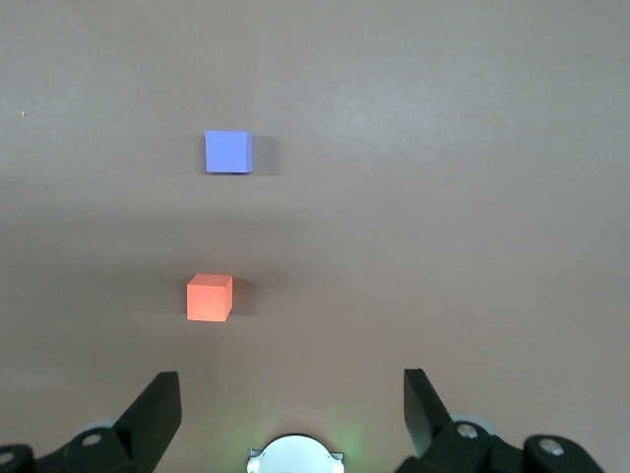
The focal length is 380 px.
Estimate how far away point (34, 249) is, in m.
0.654
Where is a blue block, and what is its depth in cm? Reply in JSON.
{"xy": [228, 148], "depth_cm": 56.7}
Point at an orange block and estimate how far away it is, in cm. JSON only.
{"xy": [209, 291], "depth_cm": 61.2}
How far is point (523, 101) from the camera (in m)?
0.605
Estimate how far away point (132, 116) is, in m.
0.608
